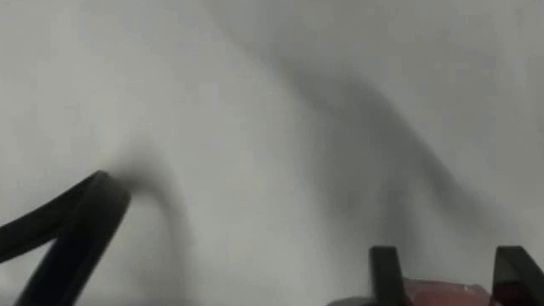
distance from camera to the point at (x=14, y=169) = 0.287 m
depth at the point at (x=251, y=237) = 0.274 m
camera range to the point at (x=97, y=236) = 0.210 m
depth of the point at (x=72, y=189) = 0.281 m
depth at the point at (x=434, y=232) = 0.262 m
